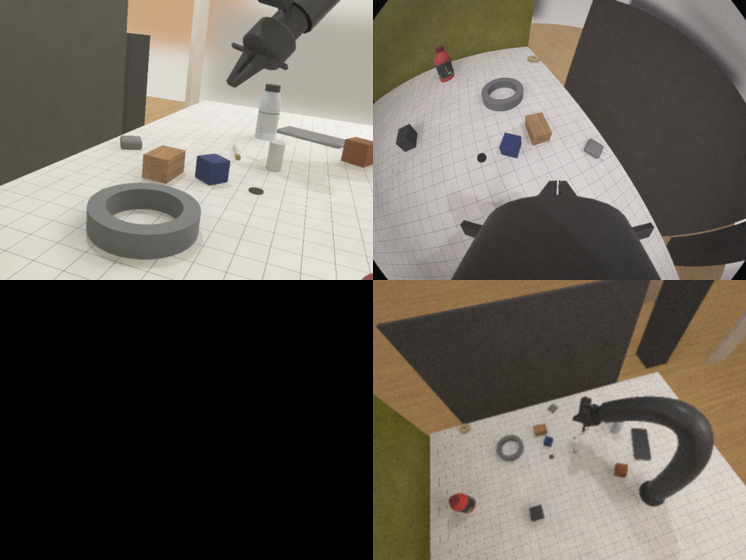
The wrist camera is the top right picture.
distance camera the coin seen at (481, 157)
Answer in a sentence.

The coin seen at (481, 157) appears at a camera distance of 0.235 m.

Report the depth value at the cylinder seen at (487, 209). Answer in a sentence.

The cylinder seen at (487, 209) lies at roughly 0.158 m from the camera.

How far does the plug seen at (594, 149) lie from the point of view of this shot? Answer in a sentence.

Seen from the camera, the plug seen at (594, 149) lies at a depth of 0.289 m.

need distance the spot at (675, 111) to the cylinder seen at (487, 209)
Answer in a sentence.

The distance from the spot at (675, 111) to the cylinder seen at (487, 209) is 0.585 m.

In the actual world, the cube seen at (510, 145) is how far from the block seen at (537, 128)? Answer in a sentence.

The segment joining the cube seen at (510, 145) and the block seen at (537, 128) has a length of 0.062 m.

